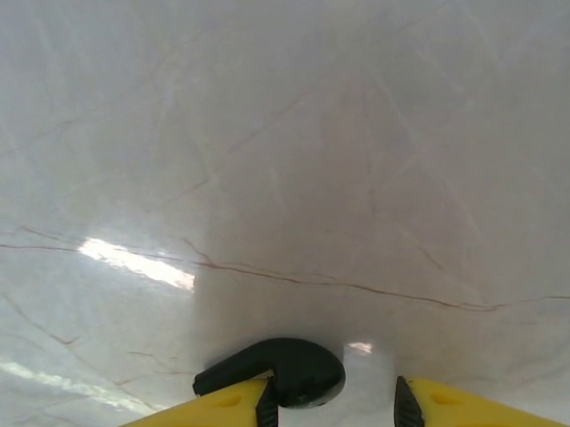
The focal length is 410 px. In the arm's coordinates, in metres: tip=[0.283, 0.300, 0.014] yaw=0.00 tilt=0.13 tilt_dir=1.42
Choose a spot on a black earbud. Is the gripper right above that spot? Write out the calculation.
Black earbud: at (308, 374)
Going straight down, the gripper lands at: (335, 399)
Offset right in the picture ≈ -0.006 m
Offset up in the picture ≈ 0.009 m
Picture right, in the arm's axes = (cos(yaw), sin(yaw)) = (cos(0.00), sin(0.00)) = (1.000, 0.000)
Picture up, in the arm's axes = (-sin(yaw), cos(yaw)) = (0.000, 1.000)
Move = offset right * picture right + offset up * picture up = -0.006 * (1.000, 0.000) + 0.009 * (0.000, 1.000) = (-0.006, 0.009) m
Goal = tip + move = (0.283, 0.300) + (-0.006, 0.009) = (0.277, 0.309) m
Length of the move = sqrt((-0.006)^2 + 0.009^2) = 0.011 m
Lined up (within 0.02 m)? 0.011 < 0.02, so yes
